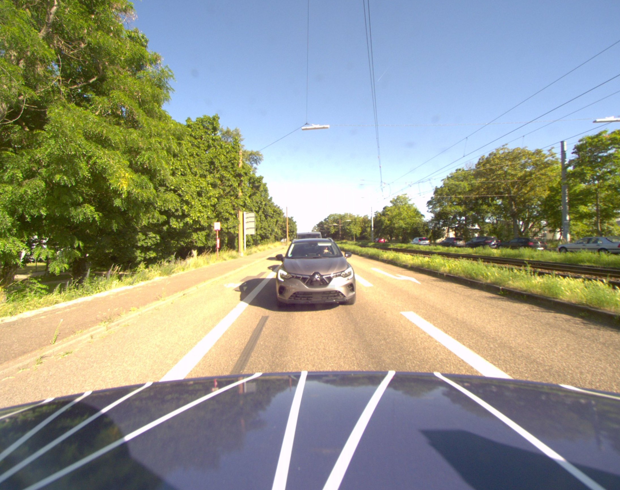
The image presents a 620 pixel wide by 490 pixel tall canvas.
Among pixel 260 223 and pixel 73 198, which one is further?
pixel 260 223

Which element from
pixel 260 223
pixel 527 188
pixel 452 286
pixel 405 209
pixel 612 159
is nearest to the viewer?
pixel 452 286

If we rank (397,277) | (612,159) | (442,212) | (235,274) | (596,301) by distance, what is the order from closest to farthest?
1. (596,301)
2. (397,277)
3. (235,274)
4. (612,159)
5. (442,212)

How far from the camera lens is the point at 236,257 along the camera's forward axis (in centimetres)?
2295

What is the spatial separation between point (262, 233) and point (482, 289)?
131 feet

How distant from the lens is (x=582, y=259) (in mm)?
12481

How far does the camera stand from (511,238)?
35261 mm

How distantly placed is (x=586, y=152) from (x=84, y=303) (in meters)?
38.7

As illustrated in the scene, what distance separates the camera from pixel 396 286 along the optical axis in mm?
8794

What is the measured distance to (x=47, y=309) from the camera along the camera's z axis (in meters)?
6.31

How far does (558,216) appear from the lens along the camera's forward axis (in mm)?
31010

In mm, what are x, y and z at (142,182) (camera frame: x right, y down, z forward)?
(-4599, -1720, 6960)

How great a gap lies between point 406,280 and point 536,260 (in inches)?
407

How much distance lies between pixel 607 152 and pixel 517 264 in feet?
73.0

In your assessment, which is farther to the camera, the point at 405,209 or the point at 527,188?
the point at 405,209

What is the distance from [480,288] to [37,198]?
11519 millimetres

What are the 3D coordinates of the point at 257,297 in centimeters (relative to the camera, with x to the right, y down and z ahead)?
(-159, 158, 783)

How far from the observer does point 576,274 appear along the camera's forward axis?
33.5 ft

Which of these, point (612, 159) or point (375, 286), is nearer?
point (375, 286)

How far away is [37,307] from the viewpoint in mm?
6152

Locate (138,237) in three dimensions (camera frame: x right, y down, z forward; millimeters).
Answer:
(-7410, -314, 10976)

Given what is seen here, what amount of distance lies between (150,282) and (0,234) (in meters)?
5.15

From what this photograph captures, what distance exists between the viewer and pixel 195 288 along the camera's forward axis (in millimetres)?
9065
